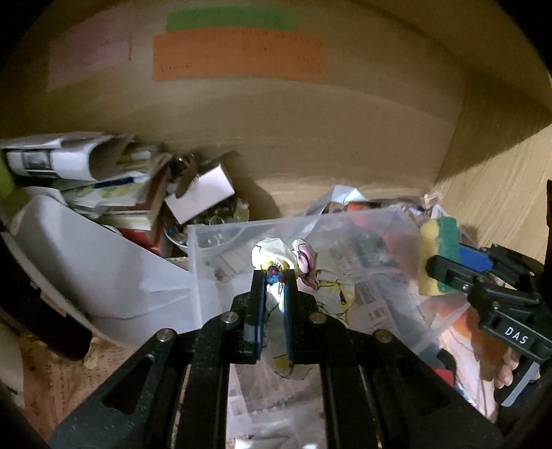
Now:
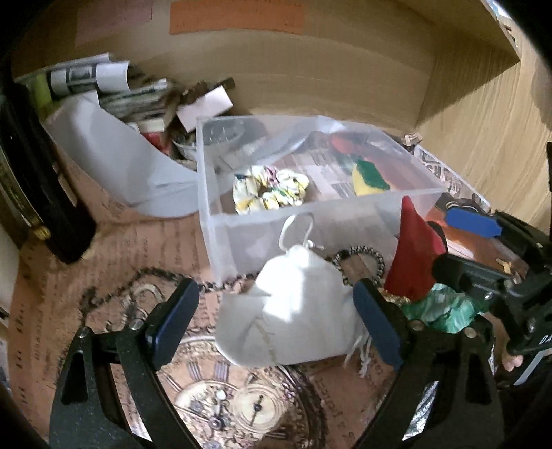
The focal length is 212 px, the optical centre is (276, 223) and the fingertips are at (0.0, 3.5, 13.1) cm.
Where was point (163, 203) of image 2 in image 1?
[157, 321]
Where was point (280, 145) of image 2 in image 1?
[292, 231]
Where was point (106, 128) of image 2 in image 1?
[81, 234]
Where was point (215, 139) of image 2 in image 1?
[214, 240]
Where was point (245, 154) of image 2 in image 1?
[250, 253]
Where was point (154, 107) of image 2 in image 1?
[132, 208]
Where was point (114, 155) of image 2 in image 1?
[97, 265]
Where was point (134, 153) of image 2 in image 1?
[120, 261]
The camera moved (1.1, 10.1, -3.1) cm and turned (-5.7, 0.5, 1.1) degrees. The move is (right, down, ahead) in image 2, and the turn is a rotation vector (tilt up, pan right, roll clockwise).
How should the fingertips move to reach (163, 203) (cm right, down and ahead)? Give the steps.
Match in image 1: (157, 321)
Lens distortion: too large to triangulate
Estimated depth ≈ 20.7 cm
Right of the camera ≈ -12.2 cm
Down from the camera ≈ -2.1 cm
Offset = (right, down, depth) - fingertips = (-12.2, -2.1, 20.7) - (0.0, 3.5, 13.1) = (-12.2, -5.6, 7.6) cm
Would the fingertips close on that exact spot? no
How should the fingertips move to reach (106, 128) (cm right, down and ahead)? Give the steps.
Match in image 1: (81, 234)
Lens distortion: too large to triangulate
Estimated depth ≈ 15.3 cm
Right of the camera ≈ -17.9 cm
Down from the camera ≈ -10.0 cm
Offset = (right, down, depth) - fingertips = (-17.9, -10.0, 15.3) - (0.0, 3.5, 13.1) = (-17.9, -13.5, 2.2) cm
Would the fingertips close on that exact spot? no
